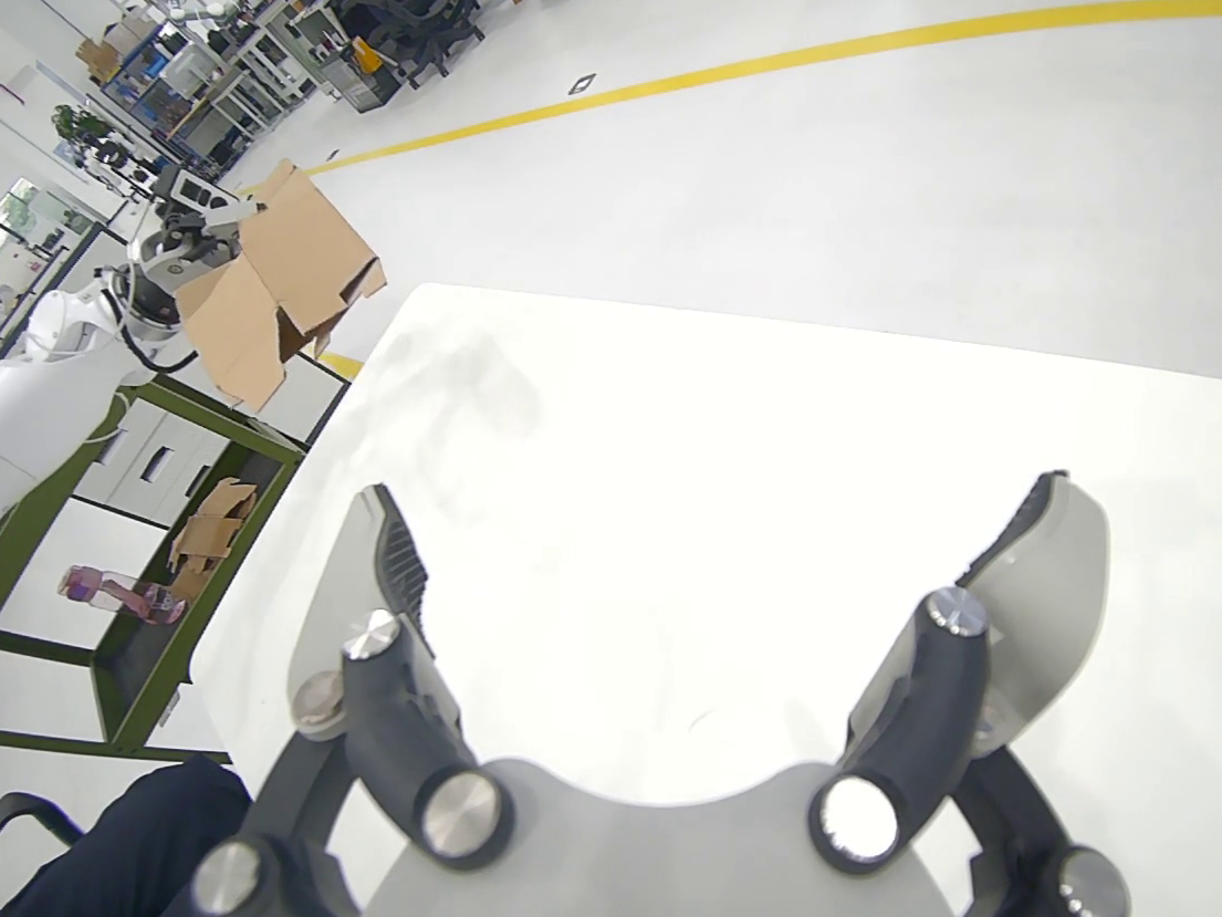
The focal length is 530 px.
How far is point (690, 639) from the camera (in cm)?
35.7
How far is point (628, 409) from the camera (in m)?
0.476
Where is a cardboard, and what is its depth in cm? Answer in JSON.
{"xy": [300, 269], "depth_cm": 40.2}
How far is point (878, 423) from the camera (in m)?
0.362
